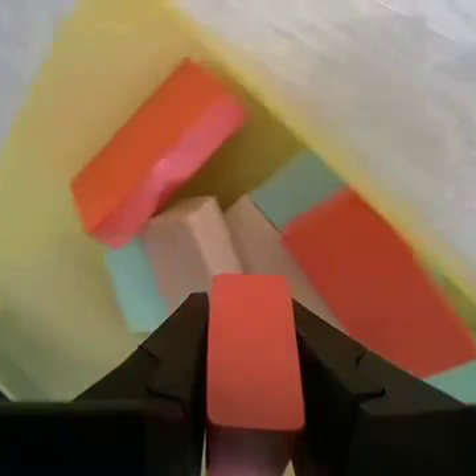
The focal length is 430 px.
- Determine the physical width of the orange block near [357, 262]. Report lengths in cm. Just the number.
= 2.8
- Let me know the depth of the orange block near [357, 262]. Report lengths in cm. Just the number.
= 13.0
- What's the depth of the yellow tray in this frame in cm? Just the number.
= 21.6
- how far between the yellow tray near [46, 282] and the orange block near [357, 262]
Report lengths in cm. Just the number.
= 15.3
